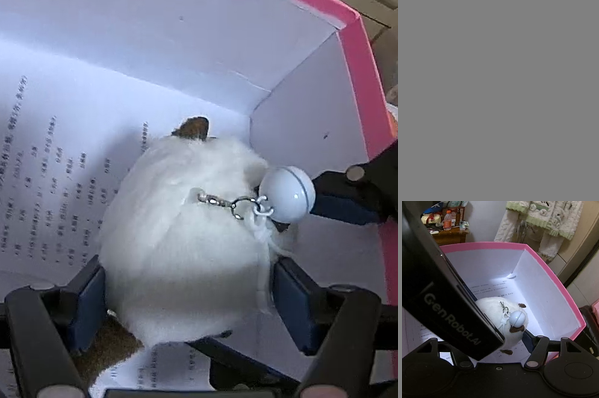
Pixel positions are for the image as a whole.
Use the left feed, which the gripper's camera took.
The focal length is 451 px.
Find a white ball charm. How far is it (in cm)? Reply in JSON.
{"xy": [287, 193], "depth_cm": 14.0}
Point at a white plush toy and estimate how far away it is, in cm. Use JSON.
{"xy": [185, 243], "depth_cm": 13.5}
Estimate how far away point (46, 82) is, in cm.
23.7
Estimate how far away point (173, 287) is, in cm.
13.3
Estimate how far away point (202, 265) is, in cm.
13.5
